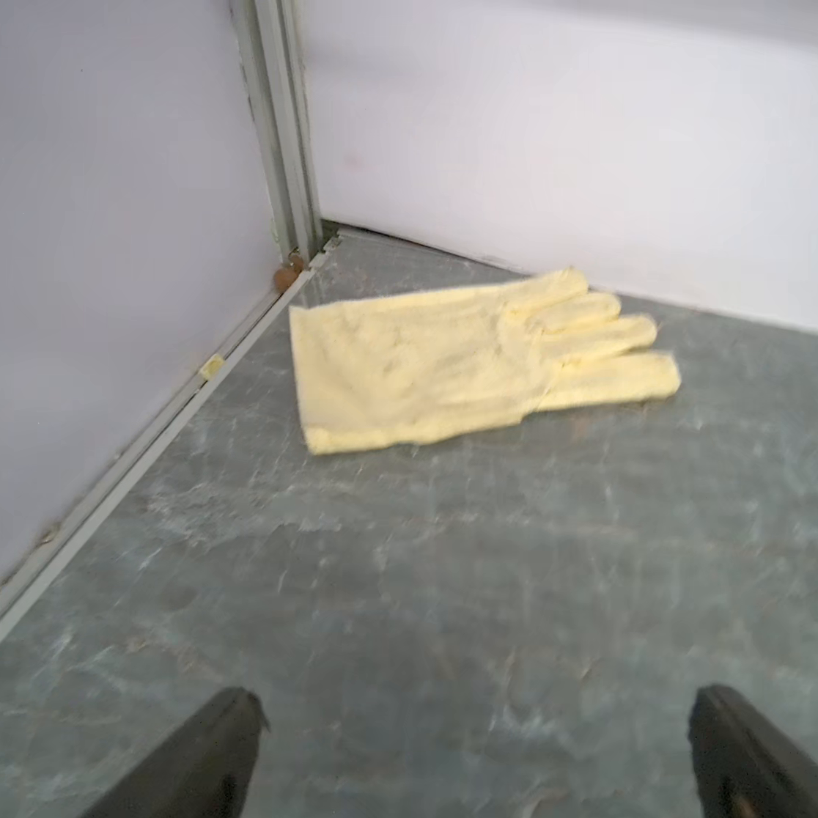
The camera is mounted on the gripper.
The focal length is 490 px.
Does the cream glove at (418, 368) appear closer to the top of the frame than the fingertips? Yes.
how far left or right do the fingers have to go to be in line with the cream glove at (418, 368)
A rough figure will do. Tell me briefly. Around 3 centimetres to the left.
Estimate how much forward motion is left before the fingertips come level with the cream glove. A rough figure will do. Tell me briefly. Around 24 centimetres forward.
